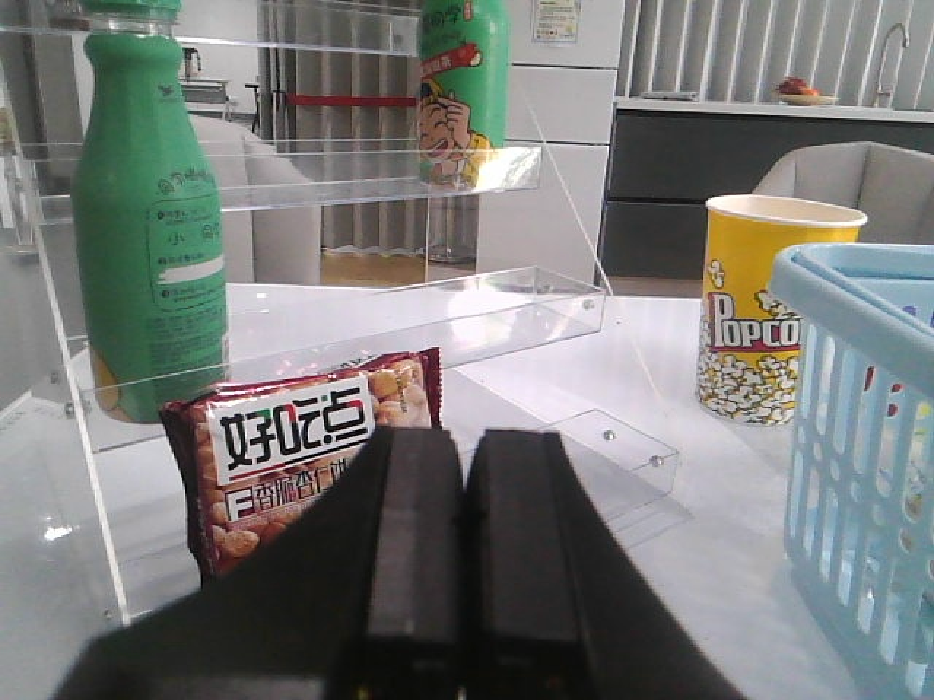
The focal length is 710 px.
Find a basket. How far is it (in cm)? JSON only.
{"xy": [861, 489], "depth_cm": 33.4}
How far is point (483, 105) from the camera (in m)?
0.501
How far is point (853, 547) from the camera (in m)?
0.347
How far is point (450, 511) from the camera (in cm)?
9.1
